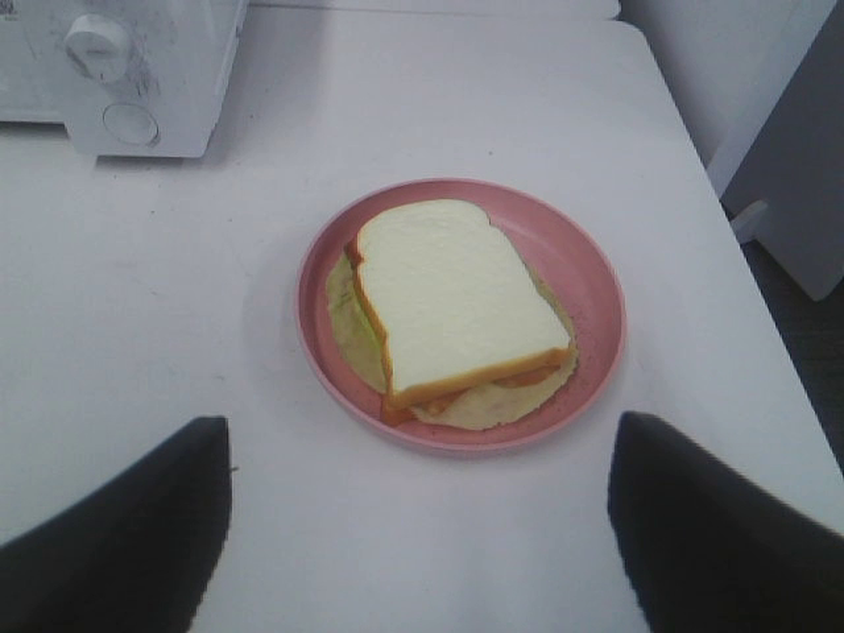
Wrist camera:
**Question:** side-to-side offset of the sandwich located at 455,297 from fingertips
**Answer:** 1.0 inches right

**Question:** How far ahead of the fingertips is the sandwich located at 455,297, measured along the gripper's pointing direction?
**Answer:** ~10.1 inches

